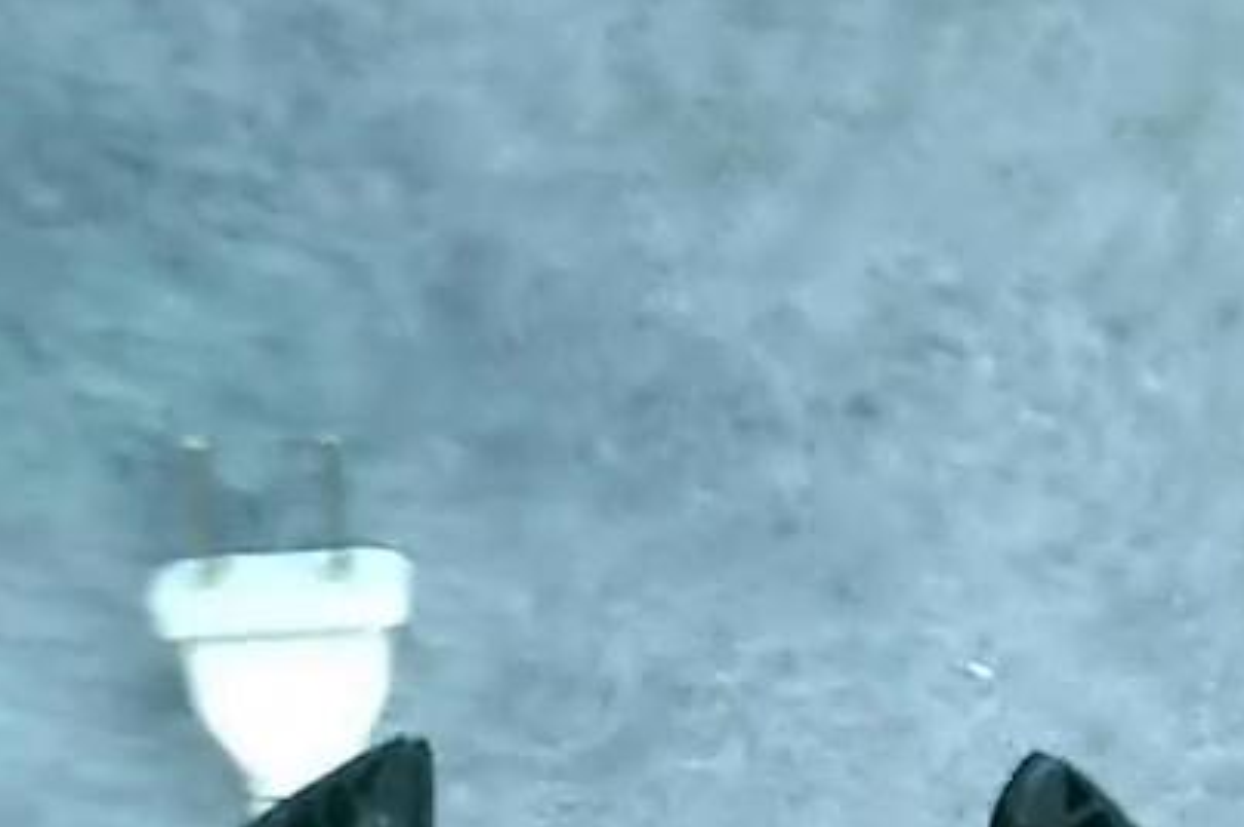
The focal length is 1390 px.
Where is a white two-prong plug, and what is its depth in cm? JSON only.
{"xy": [282, 634], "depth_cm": 13.9}
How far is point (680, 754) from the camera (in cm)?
15.3
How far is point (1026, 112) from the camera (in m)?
0.14
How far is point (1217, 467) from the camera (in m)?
0.15
